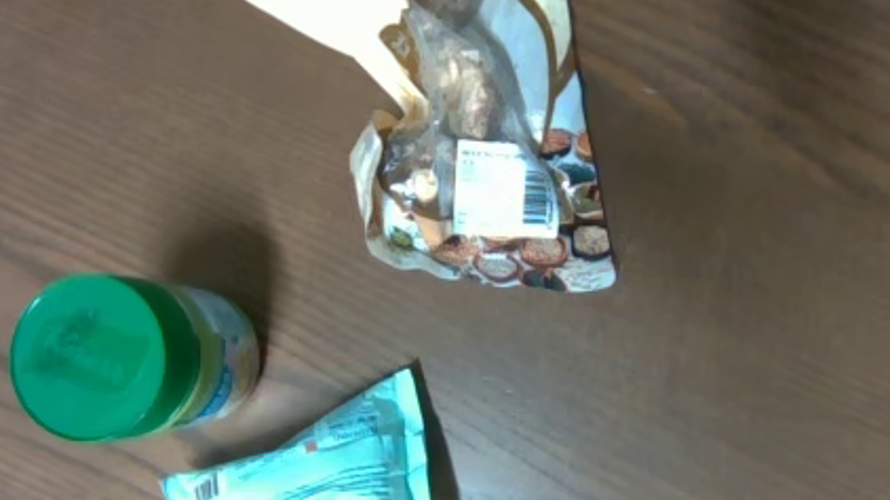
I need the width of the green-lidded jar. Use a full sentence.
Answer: To grasp the green-lidded jar, the gripper must open about 0.060 meters.
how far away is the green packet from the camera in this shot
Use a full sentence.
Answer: In this image, the depth of the green packet is roughly 0.288 meters.
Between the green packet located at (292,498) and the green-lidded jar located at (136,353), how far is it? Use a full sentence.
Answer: The 3D distance between the green-lidded jar located at (136,353) and the green packet located at (292,498) comes to 0.085 meters.
